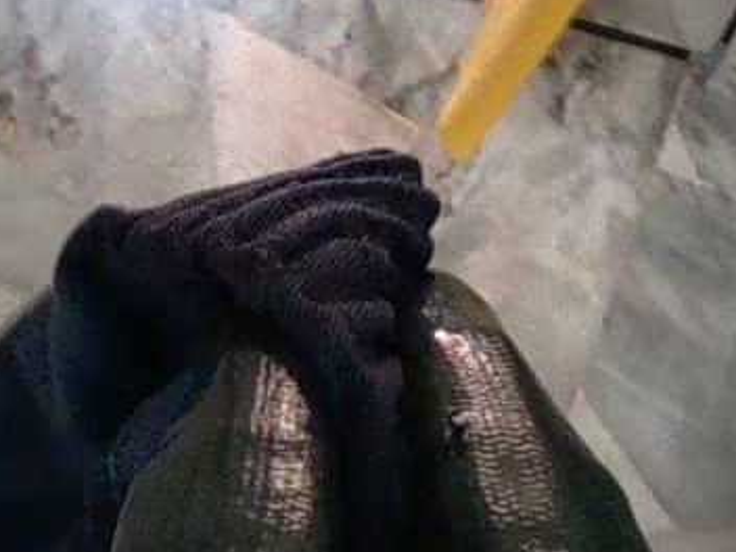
**Question:** How far is pixel (553, 260) beyond pixel (61, 329) as seen from the camera?
[A] 1.476 metres
[B] 0.350 metres
[C] 0.914 metres
[D] 0.565 metres
**Answer:** C

**Question:** Pixel (565, 95) is how far from the camera?
[A] 0.577 metres
[B] 1.194 metres
**Answer:** B

**Question:** Report the depth value at the cloth at (245, 377).
[A] 0.067 metres
[B] 0.115 metres
**Answer:** A

**Question:** Is the camera more than 0.05 metres away from pixel (385, 484)?
[A] No
[B] Yes
**Answer:** B

**Question:** Which is farther from the spot the photo was taken from, pixel (383, 473) or pixel (394, 7)?
[A] pixel (383, 473)
[B] pixel (394, 7)
**Answer:** B

**Question:** Give me the range from the camera to pixel (402, 214).
[A] 0.091 metres
[B] 0.159 metres
**Answer:** A

**Question:** If you stretched a string from the cloth at (245, 377) straight to pixel (394, 7), how long would it be?
[A] 1.182 metres
[B] 0.626 metres
**Answer:** A

**Question:** I need the actual distance from pixel (383, 473) to pixel (61, 329), not the on-screen one.
[A] 0.057 metres
[B] 0.124 metres
[C] 0.027 metres
[D] 0.012 metres
**Answer:** A

